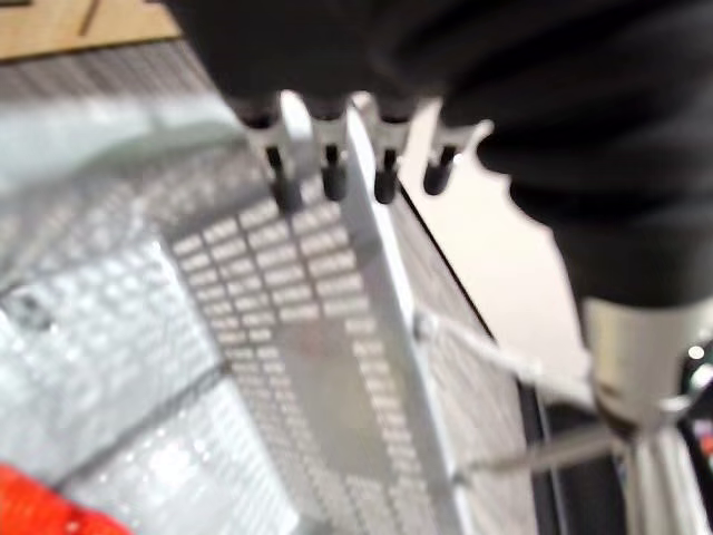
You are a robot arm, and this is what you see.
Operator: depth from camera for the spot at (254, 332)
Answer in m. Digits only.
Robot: 0.274
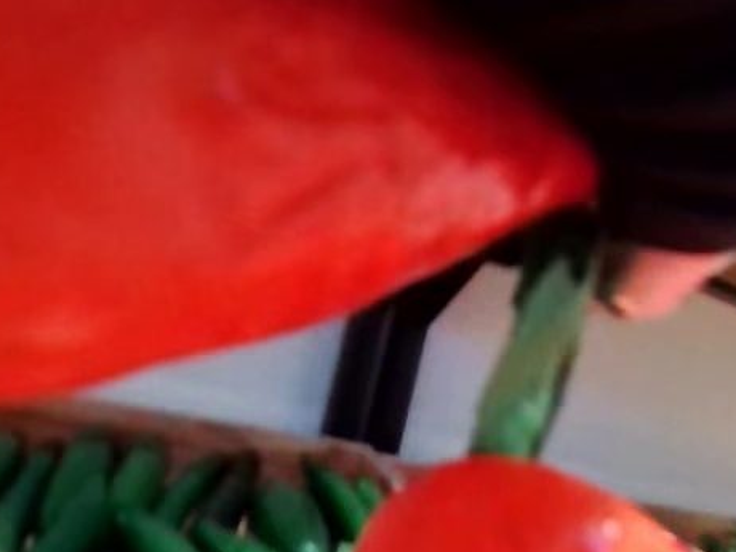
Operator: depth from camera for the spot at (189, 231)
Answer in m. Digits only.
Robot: 0.087
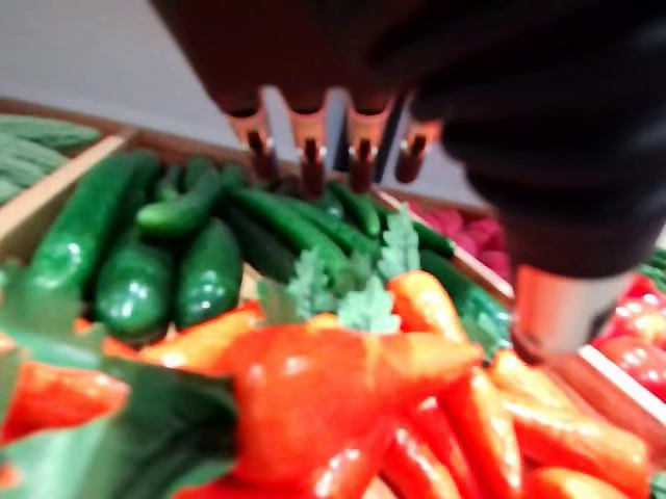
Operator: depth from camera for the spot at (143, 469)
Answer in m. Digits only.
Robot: 0.065
